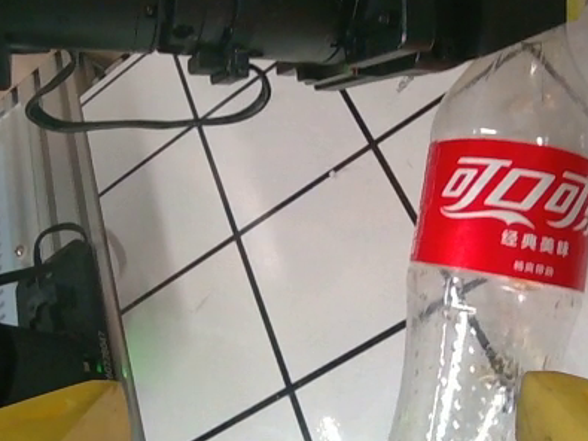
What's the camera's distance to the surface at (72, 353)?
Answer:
36.3 cm.
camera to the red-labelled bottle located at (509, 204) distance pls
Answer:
19.7 cm.
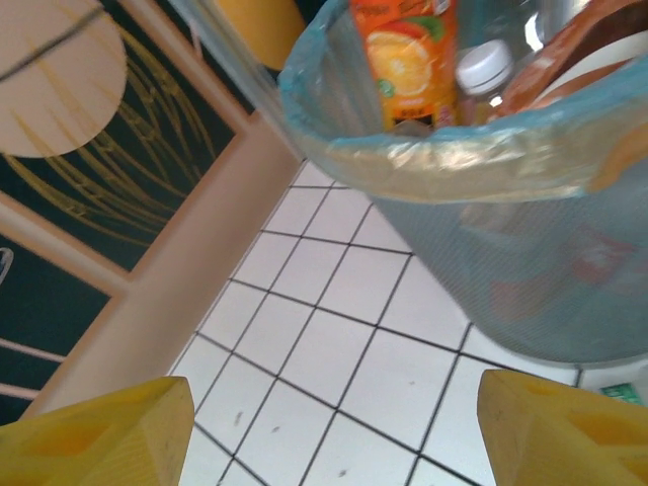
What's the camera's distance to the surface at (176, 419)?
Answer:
8.5 cm.
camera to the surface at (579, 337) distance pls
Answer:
28.3 cm.
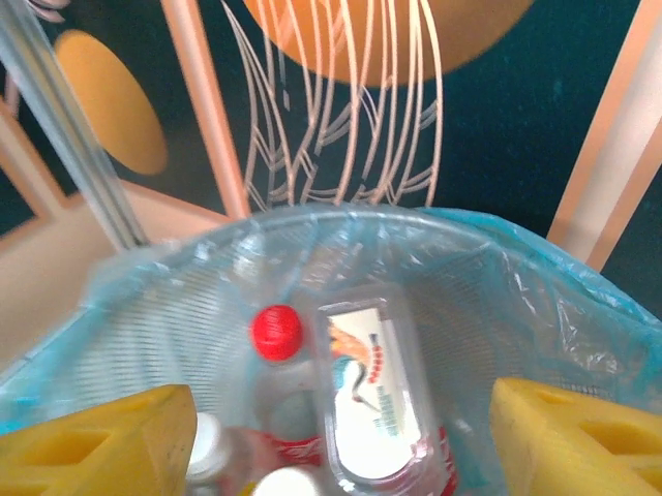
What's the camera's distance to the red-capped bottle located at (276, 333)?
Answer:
22.8 cm.
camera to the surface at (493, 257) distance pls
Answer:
20.1 cm.
